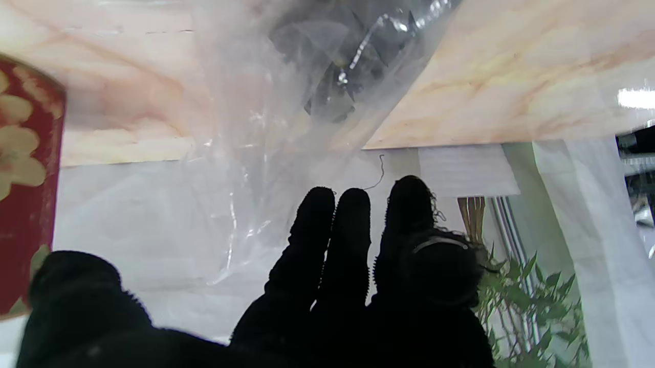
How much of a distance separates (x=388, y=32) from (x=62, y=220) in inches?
18.12

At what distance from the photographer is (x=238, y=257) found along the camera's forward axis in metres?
0.385

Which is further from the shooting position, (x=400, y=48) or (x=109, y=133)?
(x=109, y=133)

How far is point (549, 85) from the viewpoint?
0.289 m

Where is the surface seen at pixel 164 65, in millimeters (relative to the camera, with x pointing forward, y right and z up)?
(209, -123, 95)

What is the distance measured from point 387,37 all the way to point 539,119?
12.25 inches

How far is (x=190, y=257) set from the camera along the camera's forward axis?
0.375 meters

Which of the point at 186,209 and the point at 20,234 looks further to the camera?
the point at 186,209

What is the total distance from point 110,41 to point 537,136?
1.852ft

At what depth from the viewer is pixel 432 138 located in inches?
16.72

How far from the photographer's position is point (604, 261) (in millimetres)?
427

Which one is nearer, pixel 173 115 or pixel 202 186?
pixel 173 115

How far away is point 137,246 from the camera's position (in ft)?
1.219

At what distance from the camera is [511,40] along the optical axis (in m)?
0.214

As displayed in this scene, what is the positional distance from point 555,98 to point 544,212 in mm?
210

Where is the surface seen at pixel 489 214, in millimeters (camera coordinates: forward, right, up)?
(443, 259, -37)

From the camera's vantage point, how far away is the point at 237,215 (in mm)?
398
